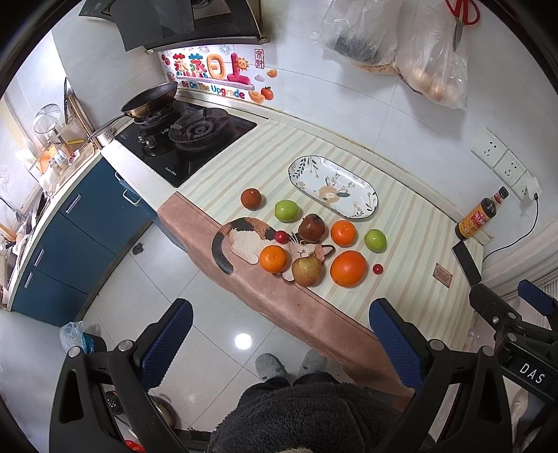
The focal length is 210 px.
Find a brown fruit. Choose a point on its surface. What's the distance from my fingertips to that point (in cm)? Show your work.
Where the fingertips would meet: at (280, 292), depth ≈ 13.1 cm
Brown fruit: at (250, 199), depth ≈ 53.5 cm
Ahead = object depth - fingertip depth = 53.5 - 13.1 = 40.4 cm
Right of the fingertips ≈ -7.6 cm
Down from the fingertips ≈ -13.0 cm
Distance = √(ahead² + right² + down²) = √(40.4² + (-7.6)² + (-13.0)²) = 43.1 cm
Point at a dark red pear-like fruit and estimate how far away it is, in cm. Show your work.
Position in the image: (311, 228)
Edge pixels: (305, 243), (318, 216)
Size in pixels = √((318 - 305)² + (243 - 216)²) = 30 px
Physical size ≈ 7.1 cm
Distance = focal length × physical size / size in pixels = 210 × 7.1 / 30 = 49.7 cm
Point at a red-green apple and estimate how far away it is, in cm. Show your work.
Position in the image: (306, 271)
Edge pixels: (293, 276), (322, 267)
Size in pixels = √((322 - 293)² + (276 - 267)²) = 30 px
Physical size ≈ 6.7 cm
Distance = focal length × physical size / size in pixels = 210 × 6.7 / 30 = 46.9 cm
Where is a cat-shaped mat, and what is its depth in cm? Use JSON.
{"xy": [251, 240], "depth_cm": 53.5}
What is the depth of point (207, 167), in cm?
65.3
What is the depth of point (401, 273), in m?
0.490
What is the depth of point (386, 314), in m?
0.093
